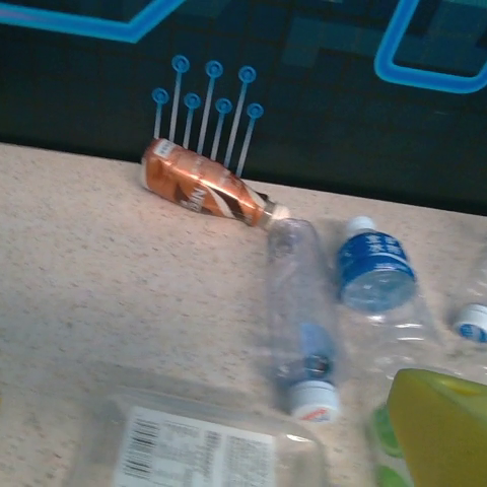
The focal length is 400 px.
Printed on a clear overhead transparency and flipped over, which side of the yellow-orange bottle at (177,172) would the blue-labelled bottle at (309,355) show up on, left or right? Left
If a photographer sorted just the blue-labelled bottle at (309,355) and the yellow-orange bottle at (177,172) into near and far layers, would the blue-labelled bottle at (309,355) go in the foreground or the background? The foreground
To push the yellow-orange bottle at (177,172) away from the blue-labelled bottle at (309,355), which side of the yellow-orange bottle at (177,172) does my hand go on, left or right, from the camera's view? Right
Which is nearer to bumping into the top border of the picture: the yellow-orange bottle at (177,172) or the blue-labelled bottle at (309,355)? The yellow-orange bottle
Using a camera frame where z increases straight out from the lens, is the z value of the blue-labelled bottle at (309,355) smaller than that of the yellow-orange bottle at (177,172)? Yes
